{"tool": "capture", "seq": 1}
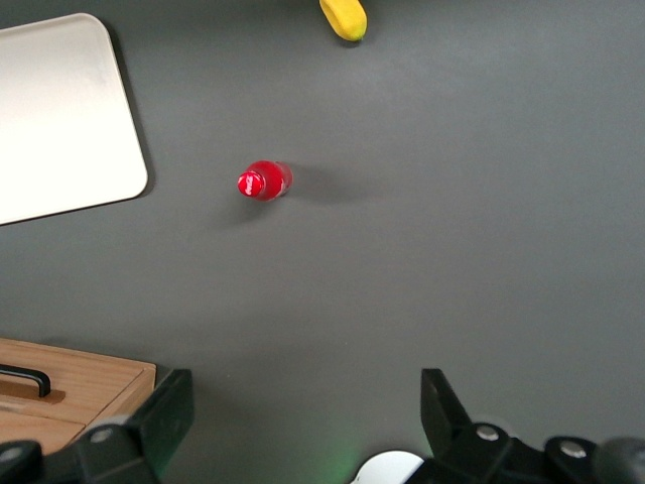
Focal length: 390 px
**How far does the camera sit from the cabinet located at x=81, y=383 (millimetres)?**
562

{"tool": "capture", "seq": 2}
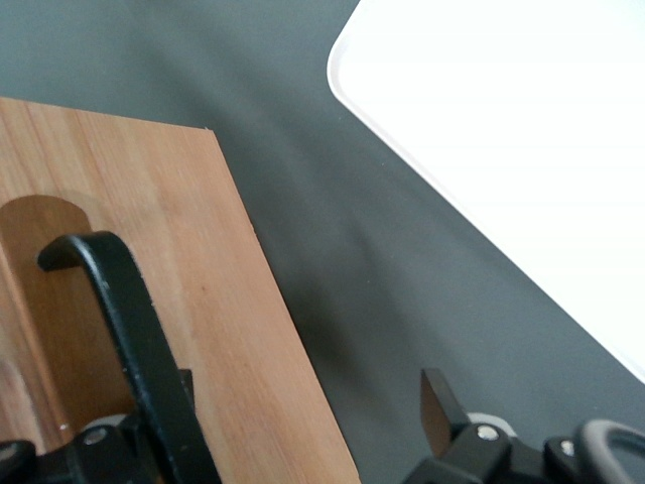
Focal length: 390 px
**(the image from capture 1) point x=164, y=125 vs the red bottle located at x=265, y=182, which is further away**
point x=164, y=125

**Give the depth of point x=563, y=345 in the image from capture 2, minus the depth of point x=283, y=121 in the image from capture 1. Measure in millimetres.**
-287

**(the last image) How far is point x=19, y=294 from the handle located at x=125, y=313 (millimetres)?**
49

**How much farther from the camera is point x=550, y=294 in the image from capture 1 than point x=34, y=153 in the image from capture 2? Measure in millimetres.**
458

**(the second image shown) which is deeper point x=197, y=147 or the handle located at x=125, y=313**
point x=197, y=147

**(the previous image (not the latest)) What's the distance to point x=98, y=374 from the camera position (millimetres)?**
592

